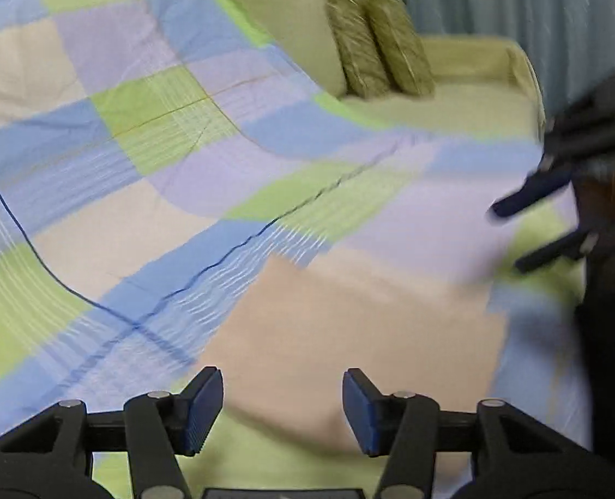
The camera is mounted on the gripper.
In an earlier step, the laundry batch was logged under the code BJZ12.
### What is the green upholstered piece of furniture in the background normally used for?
Sitting on

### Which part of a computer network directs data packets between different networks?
A router

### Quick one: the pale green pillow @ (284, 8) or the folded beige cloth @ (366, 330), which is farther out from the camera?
pale green pillow

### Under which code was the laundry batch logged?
BJZ12

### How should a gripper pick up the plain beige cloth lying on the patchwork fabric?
Pinch it gently by an edge or corner and lift slowly, without catching the fabric underneath.

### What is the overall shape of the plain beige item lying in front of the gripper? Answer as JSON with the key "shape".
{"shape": "rectangle"}

